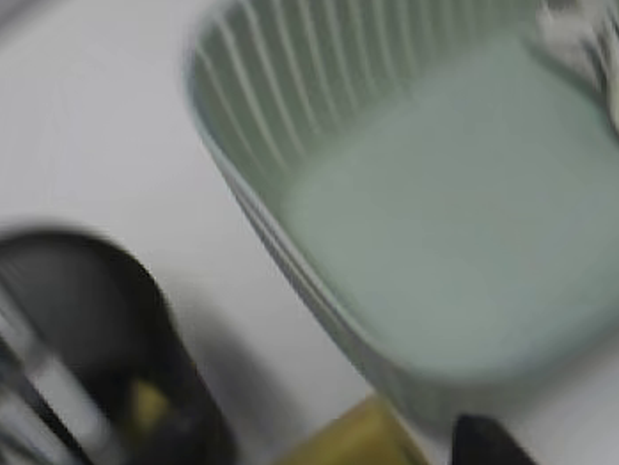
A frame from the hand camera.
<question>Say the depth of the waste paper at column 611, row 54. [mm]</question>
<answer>329 millimeters.</answer>
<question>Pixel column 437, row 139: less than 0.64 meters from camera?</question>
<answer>Yes.</answer>
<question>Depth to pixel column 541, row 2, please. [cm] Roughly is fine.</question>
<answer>35 centimeters.</answer>
